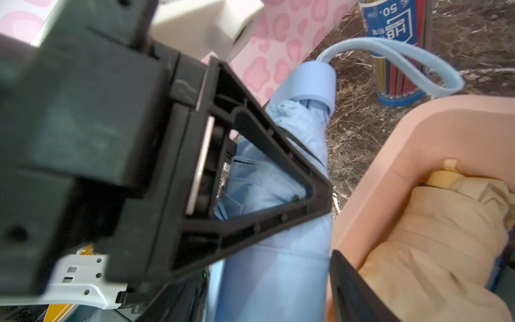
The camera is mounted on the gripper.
The approach depth from the fingertips to the pencil tub located at 396,84 is about 0.225 m.
To face the pencil tub located at 396,84 head-on, the hand should translate 0.201 m right and 0.065 m up.
In the left-right direction, the beige folded umbrella located at 432,237 is displaced from the claw by 0.132 m right.
Ignoring sideways offset, the beige folded umbrella located at 432,237 is ahead of the fingertips along the tool axis by 0.040 m.
